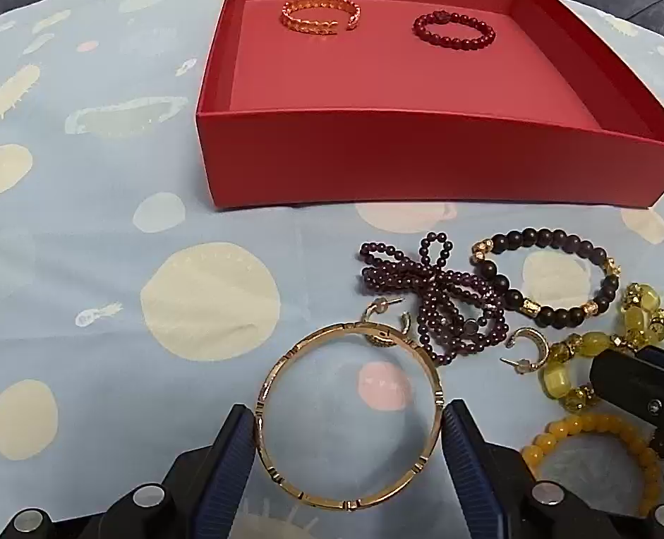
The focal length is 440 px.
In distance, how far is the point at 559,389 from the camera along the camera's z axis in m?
0.14

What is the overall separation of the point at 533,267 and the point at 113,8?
0.40 meters

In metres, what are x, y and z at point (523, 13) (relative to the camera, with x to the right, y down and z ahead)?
(0.163, -0.227, 0.304)

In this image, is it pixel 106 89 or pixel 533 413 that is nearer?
pixel 533 413

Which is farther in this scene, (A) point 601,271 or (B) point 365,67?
(B) point 365,67

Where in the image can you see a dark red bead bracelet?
(453, 29)

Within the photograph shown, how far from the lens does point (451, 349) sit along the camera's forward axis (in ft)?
0.50

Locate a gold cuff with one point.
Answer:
(322, 17)

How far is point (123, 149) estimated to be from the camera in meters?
0.20

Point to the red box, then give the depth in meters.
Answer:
(435, 169), 0.172 meters

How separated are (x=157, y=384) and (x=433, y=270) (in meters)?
0.11

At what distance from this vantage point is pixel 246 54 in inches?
9.95

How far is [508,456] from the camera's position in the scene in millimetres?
86

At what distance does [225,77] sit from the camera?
20.2cm

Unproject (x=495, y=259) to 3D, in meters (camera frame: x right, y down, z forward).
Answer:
(0.070, -0.005, 0.177)

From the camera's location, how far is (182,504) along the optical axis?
0.239ft

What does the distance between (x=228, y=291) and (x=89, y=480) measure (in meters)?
0.09

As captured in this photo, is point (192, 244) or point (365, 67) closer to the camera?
point (192, 244)

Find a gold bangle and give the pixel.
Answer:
(347, 415)

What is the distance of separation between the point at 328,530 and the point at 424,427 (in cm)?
4.7

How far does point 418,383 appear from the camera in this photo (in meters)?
0.15
